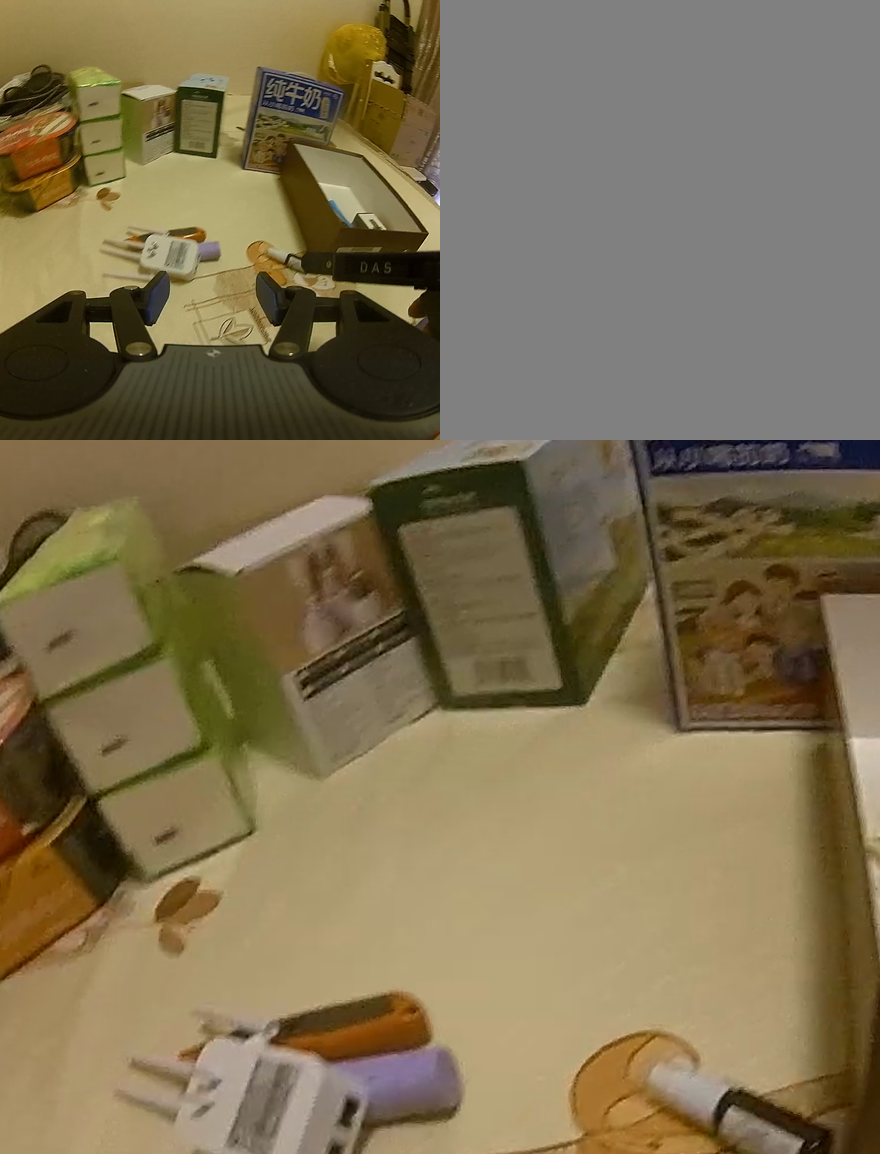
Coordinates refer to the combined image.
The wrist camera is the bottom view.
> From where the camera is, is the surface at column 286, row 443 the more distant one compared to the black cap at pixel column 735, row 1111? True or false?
True.
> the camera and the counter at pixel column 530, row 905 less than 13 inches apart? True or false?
False.
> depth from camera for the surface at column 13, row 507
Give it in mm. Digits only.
1256
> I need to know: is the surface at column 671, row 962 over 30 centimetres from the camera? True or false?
True.
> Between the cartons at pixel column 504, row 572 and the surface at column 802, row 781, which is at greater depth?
cartons at pixel column 504, row 572
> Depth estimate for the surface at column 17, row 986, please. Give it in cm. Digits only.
58.0
